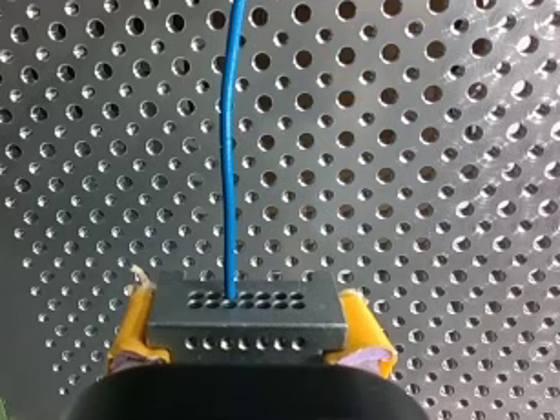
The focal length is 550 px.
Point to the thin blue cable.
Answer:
(228,157)

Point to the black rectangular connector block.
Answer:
[247, 313]

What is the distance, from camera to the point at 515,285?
0.308 metres

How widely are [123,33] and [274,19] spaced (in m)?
0.074

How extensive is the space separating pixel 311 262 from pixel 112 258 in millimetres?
117

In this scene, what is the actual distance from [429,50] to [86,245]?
0.695 feet

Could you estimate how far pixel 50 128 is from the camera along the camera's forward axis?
0.944ft

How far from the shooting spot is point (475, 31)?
257 millimetres

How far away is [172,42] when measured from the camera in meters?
0.266

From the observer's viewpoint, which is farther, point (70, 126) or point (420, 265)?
point (420, 265)

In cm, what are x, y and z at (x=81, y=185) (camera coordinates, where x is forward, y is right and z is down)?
(30.0, -11.1, -1.4)

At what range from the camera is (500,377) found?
0.336 m

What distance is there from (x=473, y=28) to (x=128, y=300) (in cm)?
23.6

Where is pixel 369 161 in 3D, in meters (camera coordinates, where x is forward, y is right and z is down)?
(0.286, 0.045, -0.025)

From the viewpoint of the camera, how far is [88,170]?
11.64 inches

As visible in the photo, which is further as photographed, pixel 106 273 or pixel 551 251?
pixel 106 273

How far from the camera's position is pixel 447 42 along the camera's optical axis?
0.260 m

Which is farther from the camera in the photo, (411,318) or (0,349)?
(0,349)

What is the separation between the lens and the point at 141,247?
12.44 inches
